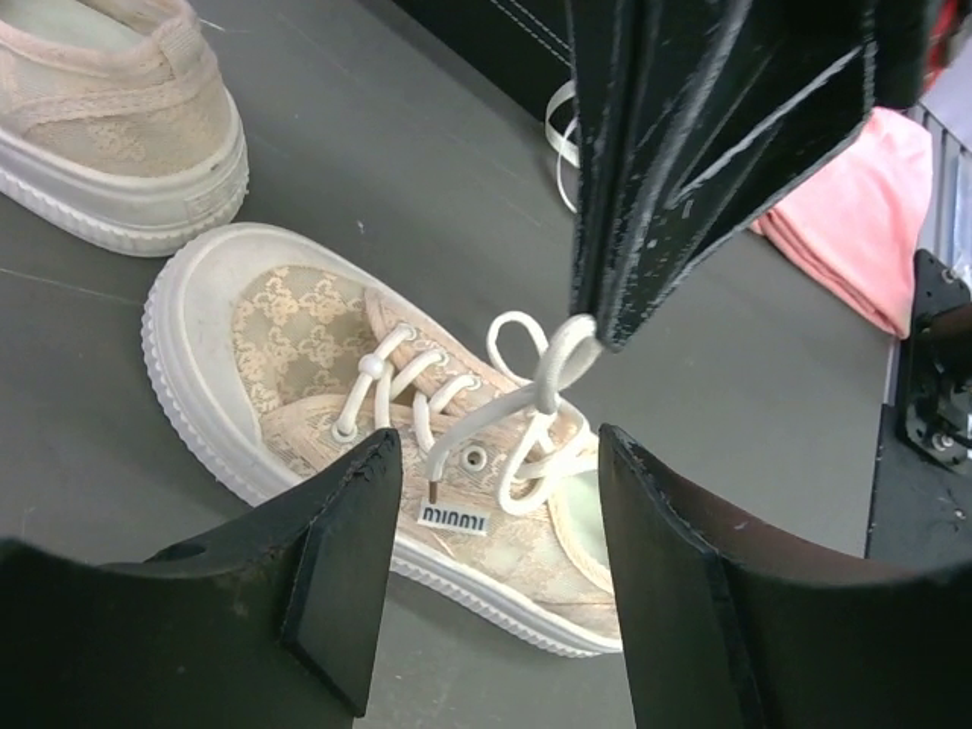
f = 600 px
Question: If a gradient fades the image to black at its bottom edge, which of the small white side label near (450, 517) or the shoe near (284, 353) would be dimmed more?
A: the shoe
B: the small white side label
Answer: B

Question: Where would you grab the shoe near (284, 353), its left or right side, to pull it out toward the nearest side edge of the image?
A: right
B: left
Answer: B

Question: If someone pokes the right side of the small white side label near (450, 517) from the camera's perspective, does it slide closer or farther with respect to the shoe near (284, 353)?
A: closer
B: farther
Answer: A

